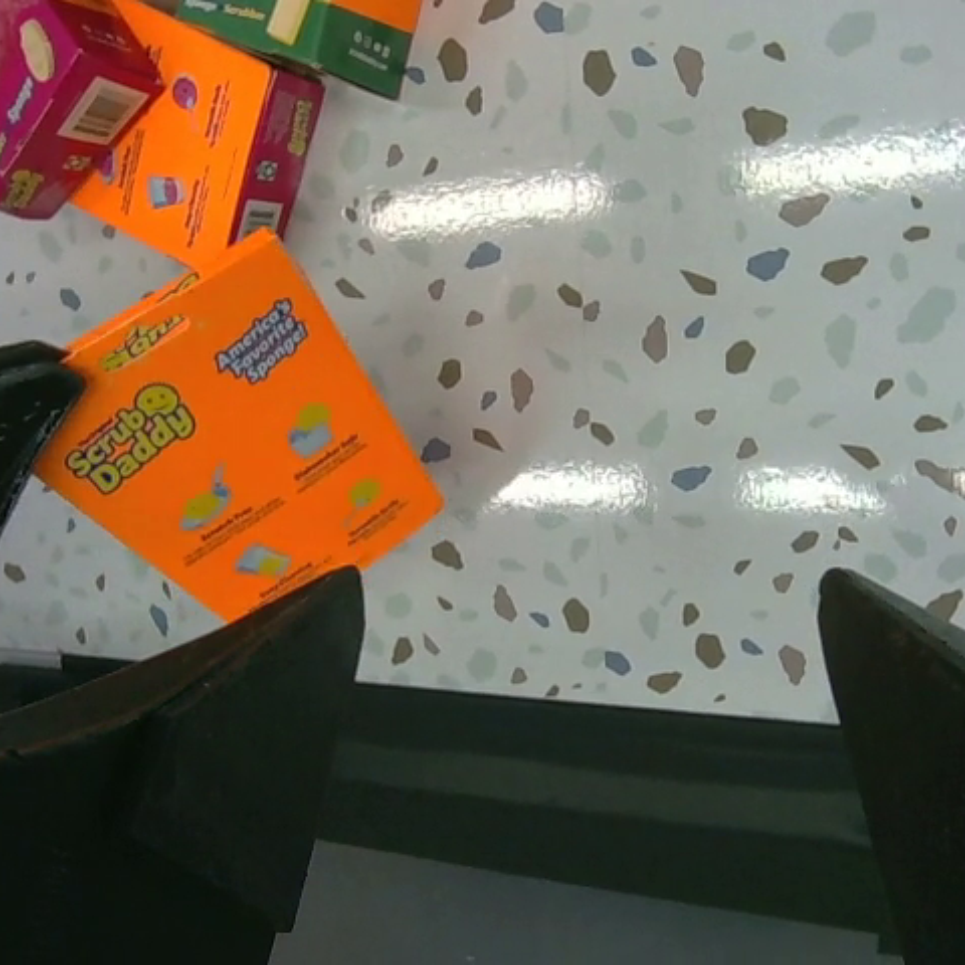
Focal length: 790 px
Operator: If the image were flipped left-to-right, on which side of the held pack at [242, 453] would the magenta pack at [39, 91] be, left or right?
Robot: right
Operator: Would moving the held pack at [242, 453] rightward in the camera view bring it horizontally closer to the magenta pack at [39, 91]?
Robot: no
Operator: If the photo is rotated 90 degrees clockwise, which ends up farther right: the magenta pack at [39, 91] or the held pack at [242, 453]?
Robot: the magenta pack
